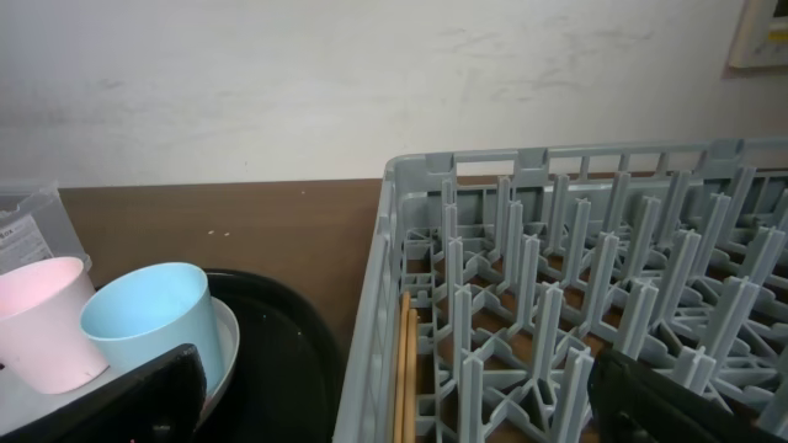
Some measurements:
How much more must the gripper move forward for its fingers to be level with the blue cup near [149, 313]? Answer in a sentence. Projected onto the approach axis, the distance from the fingertips to the blue cup near [149, 313] comes to 158 mm.
Find: distance between gripper tips and the pink cup near [51, 355]. Answer in a sentence. The distance separating the pink cup near [51, 355] from the fingertips is 301 mm.
What's the horizontal offset of the blue cup near [149, 313] from the tool tip in this view? Answer in a sentence. For the fingers to line up with the blue cup near [149, 313], the hand should shift 174 mm left.
